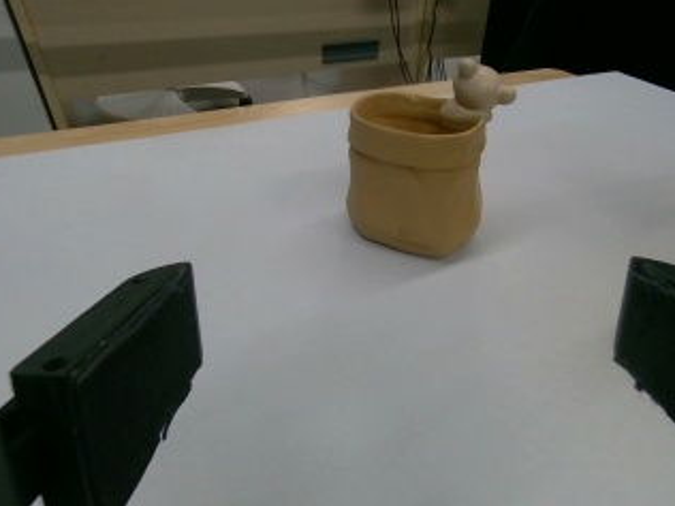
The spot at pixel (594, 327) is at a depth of 0.23 meters.
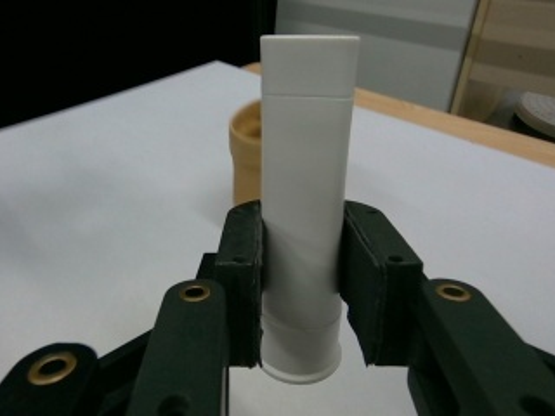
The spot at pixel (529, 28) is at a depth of 1.15 meters.
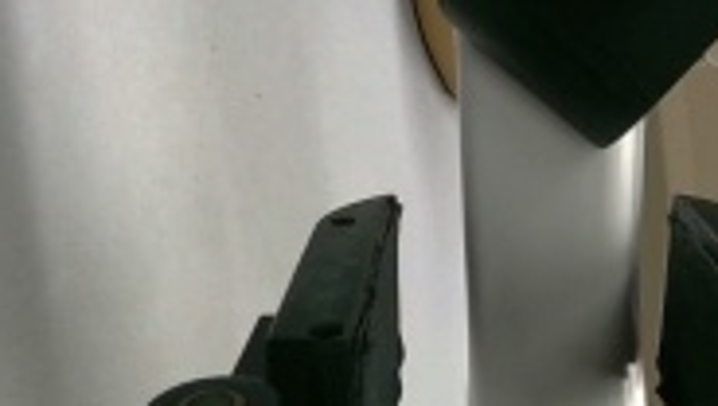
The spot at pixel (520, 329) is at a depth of 0.09 meters.
